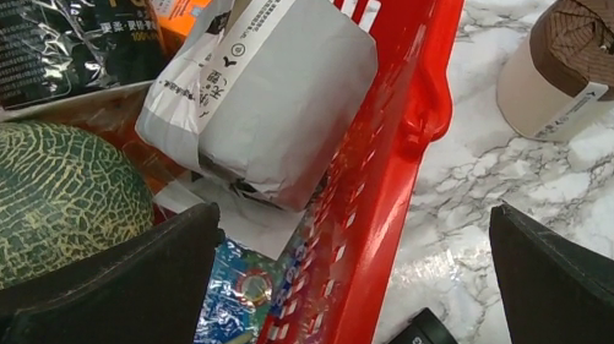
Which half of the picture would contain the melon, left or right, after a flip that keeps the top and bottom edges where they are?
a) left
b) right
b
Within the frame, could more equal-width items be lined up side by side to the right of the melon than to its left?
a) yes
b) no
a
